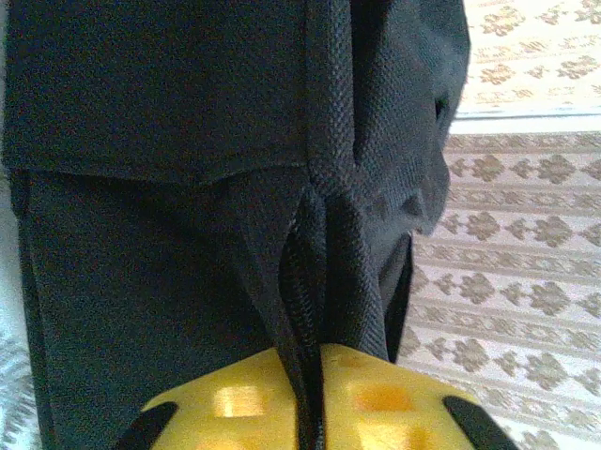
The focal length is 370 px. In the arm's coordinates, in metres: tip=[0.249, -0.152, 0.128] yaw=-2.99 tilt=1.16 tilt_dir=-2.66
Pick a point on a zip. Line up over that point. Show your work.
Zip: at (305, 282)
Spot straight below the gripper: (148, 322)
Gap right in the image ~ -0.012 m, ignoring height (the point only appears right of the landing spot because of the viewpoint)
Gap up in the image ~ 0.024 m
Image right, in the arm's axes = (cos(yaw), sin(yaw)) = (cos(-2.99), sin(-2.99)) = (-0.989, -0.151)
Image up, in the arm's axes = (-sin(yaw), cos(yaw)) = (0.151, -0.989)
Move = gap right * image right + gap up * image up = -0.012 * (-0.989, -0.151) + 0.024 * (0.151, -0.989) = (0.015, -0.022) m
Target = tip + move = (0.249, -0.152) + (0.015, -0.022) = (0.264, -0.174) m
Length of the move = sqrt(0.015**2 + (-0.022)**2) = 0.027 m
Lined up already (within 0.02 m)? 0.027 >= 0.02, so no
